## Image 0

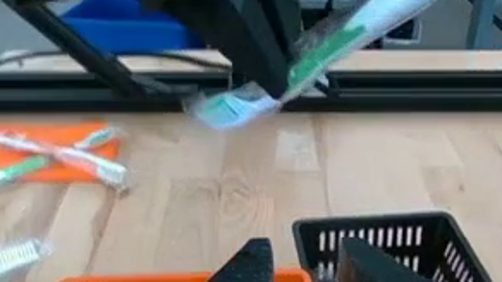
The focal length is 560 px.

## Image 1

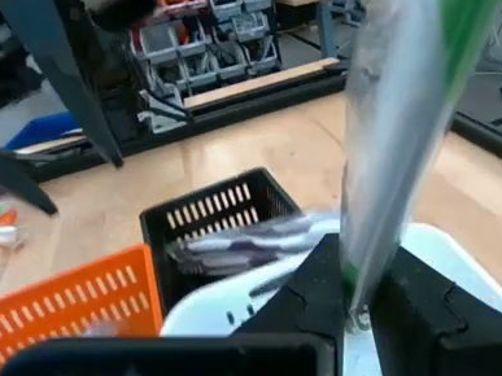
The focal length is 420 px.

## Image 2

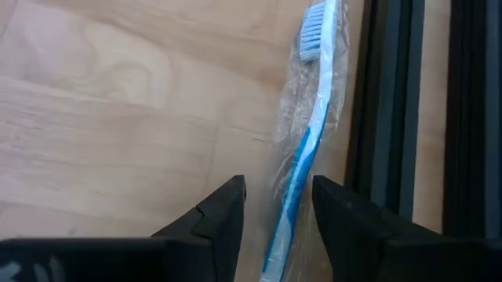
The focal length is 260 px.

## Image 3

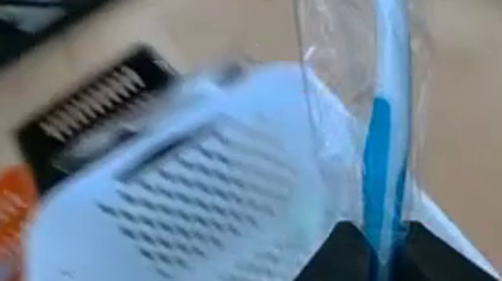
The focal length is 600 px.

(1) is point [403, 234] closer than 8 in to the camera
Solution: yes
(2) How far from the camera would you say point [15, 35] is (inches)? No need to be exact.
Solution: Point [15, 35] sits about 27 in away.
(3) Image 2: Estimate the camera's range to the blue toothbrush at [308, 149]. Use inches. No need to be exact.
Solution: Estimated at 4 in.
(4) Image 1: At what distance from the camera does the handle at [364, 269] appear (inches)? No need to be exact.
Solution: 3 in.
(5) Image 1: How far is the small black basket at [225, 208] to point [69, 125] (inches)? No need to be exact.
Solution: Around 86 in, point to point.
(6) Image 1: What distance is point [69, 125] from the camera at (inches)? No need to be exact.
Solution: About 92 in from the camera.
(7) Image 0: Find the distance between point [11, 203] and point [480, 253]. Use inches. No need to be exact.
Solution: My estimate is 16 in.
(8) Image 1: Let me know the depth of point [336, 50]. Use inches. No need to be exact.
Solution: Roughly 103 in.
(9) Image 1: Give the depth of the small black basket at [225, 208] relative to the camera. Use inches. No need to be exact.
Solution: Looks like 15 in.
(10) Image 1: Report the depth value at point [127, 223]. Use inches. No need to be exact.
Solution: Its depth is about 18 in.
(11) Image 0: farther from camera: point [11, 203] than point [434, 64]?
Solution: no
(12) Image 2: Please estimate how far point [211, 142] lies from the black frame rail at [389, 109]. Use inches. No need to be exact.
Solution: Close to 3 in.
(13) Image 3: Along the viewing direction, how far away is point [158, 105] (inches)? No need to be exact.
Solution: About 13 in.
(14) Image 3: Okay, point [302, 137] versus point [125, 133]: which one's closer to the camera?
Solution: That's point [302, 137].
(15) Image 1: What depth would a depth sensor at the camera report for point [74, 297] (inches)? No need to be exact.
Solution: 12 in or so.
